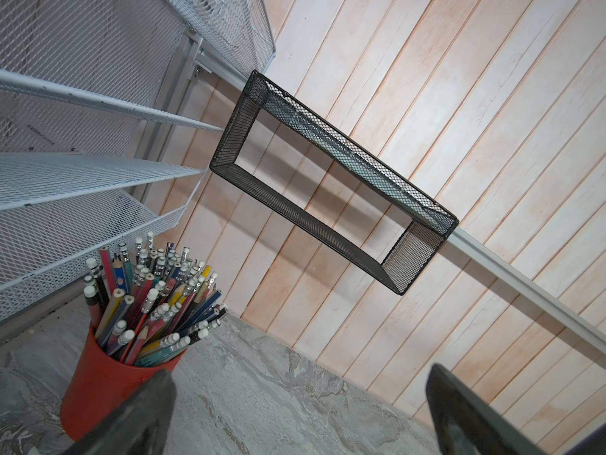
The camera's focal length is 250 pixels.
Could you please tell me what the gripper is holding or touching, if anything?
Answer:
The gripper does not appear to be holding or touching anything.
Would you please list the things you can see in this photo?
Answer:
In view are a reddish-orange cup full of pencils, a black mesh rectangular frame, pale metal mesh shelves, a metal rail, a wood-plank wall, a grey marbled surface and blurry dark gripper fingers.
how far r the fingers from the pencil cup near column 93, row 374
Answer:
23.7cm.
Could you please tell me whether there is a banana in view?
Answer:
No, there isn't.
